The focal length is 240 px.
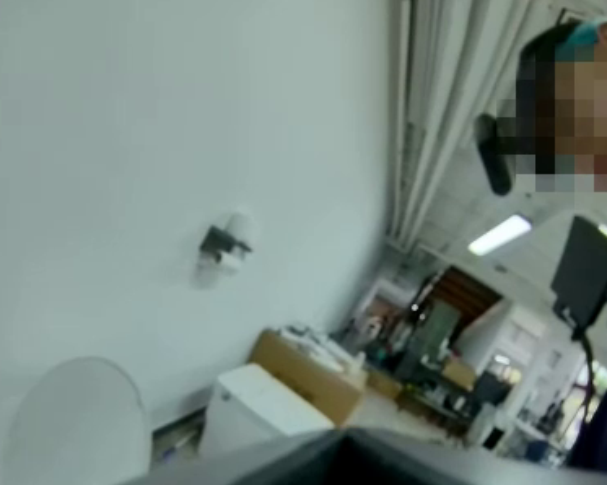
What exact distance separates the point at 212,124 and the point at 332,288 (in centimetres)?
217.4

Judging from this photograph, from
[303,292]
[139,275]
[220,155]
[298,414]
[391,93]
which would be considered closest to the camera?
[139,275]

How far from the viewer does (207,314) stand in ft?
3.276

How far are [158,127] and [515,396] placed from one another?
4822 millimetres

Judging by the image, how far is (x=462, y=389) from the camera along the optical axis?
2.822 metres

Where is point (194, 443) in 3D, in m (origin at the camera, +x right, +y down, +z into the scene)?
(-0.630, 1.005, 0.978)

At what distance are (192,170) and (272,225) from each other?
0.508 m

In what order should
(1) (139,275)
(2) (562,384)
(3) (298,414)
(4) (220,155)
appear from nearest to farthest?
(1) (139,275)
(4) (220,155)
(3) (298,414)
(2) (562,384)

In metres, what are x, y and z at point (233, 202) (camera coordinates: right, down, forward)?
(-0.246, -0.144, 0.888)

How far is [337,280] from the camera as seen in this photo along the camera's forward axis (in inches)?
103.90

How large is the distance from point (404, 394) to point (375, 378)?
55.9 centimetres

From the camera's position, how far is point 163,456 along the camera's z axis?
810 mm

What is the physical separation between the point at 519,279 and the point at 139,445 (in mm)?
4186

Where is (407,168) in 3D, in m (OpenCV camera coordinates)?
(1.011, -0.783, 2.361)

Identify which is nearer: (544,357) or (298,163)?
(298,163)

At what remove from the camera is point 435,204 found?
282.6cm

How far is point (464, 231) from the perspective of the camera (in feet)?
9.305

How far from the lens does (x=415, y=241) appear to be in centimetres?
384.7

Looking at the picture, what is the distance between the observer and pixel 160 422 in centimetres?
90.4

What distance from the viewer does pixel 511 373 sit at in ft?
9.135

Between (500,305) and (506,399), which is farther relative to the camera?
(500,305)

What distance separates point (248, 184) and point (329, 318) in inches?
100.42

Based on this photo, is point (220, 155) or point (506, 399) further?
point (506, 399)
